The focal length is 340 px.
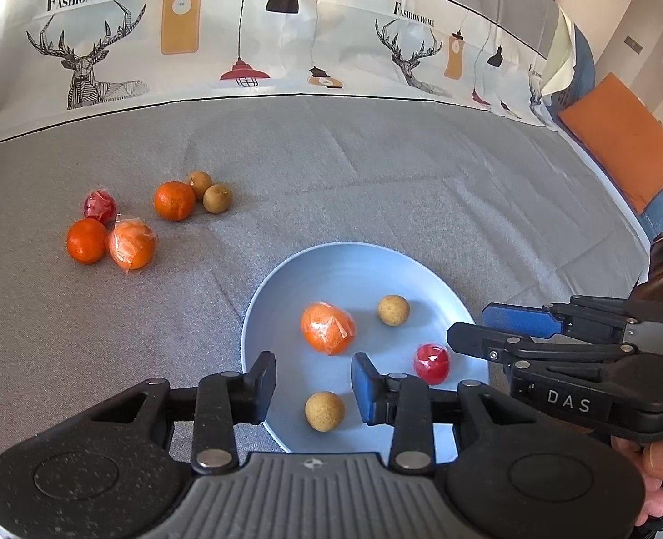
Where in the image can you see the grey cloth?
[371,166]

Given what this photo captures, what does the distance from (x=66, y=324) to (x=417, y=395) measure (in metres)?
0.248

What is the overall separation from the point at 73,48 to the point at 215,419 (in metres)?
0.571

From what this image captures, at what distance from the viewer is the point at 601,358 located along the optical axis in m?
0.117

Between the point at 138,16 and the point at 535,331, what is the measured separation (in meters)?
0.615

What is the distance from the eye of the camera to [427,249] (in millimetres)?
359

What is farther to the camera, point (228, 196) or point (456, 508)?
point (228, 196)

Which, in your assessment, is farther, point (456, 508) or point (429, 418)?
point (429, 418)

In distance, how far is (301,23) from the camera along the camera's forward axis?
47.7 cm

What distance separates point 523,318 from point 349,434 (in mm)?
143

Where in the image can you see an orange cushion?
(621,153)

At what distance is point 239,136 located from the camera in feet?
1.235

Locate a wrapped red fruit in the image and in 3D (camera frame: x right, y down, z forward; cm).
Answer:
(432,363), at (7.7, 7.1, 24.4)

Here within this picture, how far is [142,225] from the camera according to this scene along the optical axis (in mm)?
237

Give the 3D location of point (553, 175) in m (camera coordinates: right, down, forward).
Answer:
(0.511, -0.218, 0.638)

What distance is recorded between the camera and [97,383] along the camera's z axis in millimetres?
184

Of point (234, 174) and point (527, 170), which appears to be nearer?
point (234, 174)

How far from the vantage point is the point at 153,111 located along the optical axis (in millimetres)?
364

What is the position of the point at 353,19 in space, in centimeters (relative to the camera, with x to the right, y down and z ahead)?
(4.7, -47.3, 51.3)

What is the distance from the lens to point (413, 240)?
1.187ft

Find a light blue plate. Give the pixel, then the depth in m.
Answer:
[353,266], 0.297 m
